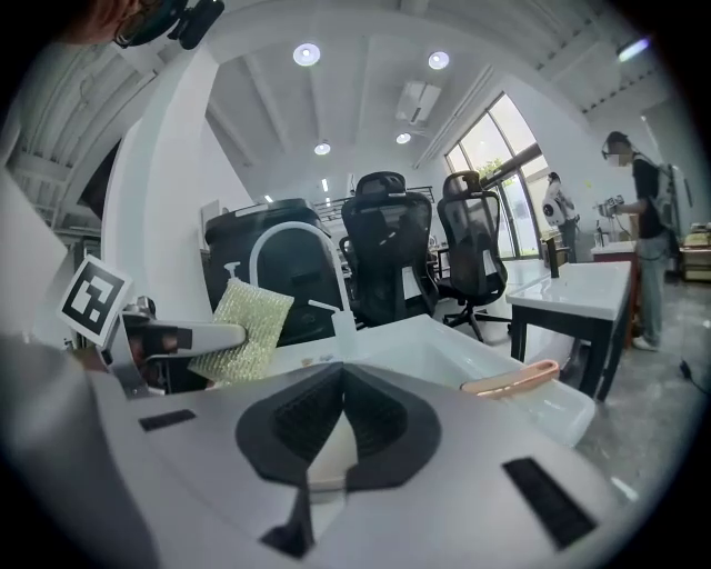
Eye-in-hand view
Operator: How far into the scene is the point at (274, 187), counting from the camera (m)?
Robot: About 4.44 m.
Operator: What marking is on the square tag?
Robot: A black-and-white blocky code pattern
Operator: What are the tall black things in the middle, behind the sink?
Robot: Office chairs
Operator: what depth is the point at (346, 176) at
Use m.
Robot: Roughly 4.75 m.
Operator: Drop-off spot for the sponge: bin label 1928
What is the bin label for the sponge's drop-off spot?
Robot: The sponge's drop-off bin label is 1928.
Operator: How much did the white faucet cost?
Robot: The photo can't show what the faucet cost.
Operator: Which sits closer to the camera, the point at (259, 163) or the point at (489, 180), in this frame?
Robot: The point at (489, 180), I think.
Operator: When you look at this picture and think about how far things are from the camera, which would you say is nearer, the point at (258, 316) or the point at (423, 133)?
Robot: The point at (258, 316) is in front.
